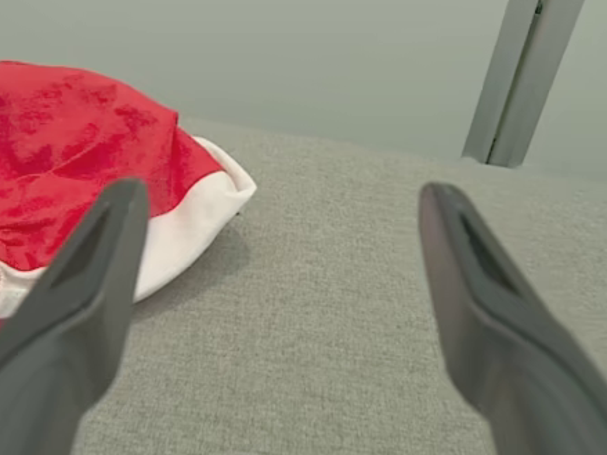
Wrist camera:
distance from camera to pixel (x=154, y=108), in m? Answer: 0.324 meters.
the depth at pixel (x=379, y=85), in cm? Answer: Somewhere near 77.8 centimeters.
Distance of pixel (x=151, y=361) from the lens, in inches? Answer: Depth: 10.9 inches.
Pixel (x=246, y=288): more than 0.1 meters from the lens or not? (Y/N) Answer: Y
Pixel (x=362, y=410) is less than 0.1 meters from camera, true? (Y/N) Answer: N
